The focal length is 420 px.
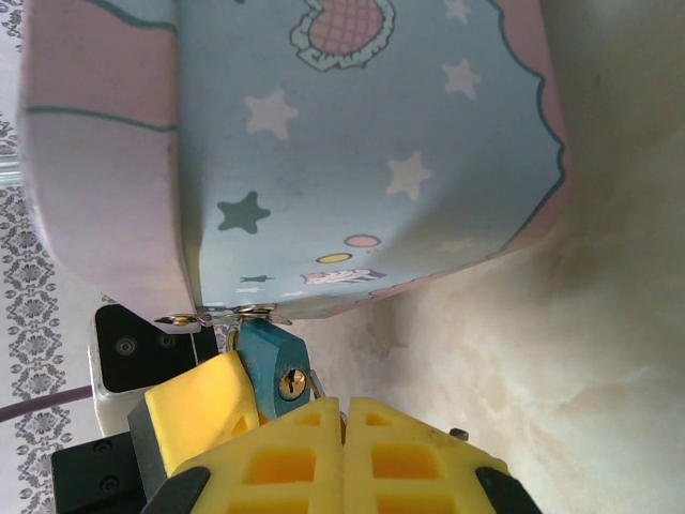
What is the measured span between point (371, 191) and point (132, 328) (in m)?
0.176

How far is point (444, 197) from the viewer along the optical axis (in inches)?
2.72

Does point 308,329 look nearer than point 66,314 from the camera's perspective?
Yes

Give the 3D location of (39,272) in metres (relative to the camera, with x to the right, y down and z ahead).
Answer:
(-0.499, 0.018, 0.684)

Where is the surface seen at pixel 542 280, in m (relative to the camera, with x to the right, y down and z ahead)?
(0.049, 0.005, 0.103)

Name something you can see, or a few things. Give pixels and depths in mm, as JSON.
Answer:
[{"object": "cartoon tin", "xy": [364, 150], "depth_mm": 63}, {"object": "padlock", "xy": [268, 359], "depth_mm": 115}]

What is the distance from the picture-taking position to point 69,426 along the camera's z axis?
0.629m

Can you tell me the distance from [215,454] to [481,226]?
0.059m

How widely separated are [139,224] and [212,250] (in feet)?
0.040

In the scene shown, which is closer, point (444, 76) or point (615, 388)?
point (444, 76)

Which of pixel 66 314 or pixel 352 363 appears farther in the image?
pixel 66 314

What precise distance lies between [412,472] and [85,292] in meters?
0.761

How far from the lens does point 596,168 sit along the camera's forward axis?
8.4 cm

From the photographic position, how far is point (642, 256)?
0.078 metres

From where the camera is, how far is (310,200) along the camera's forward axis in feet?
0.213

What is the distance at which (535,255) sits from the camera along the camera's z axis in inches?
4.07

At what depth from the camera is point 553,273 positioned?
0.099 meters

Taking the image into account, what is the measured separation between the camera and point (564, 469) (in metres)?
0.107
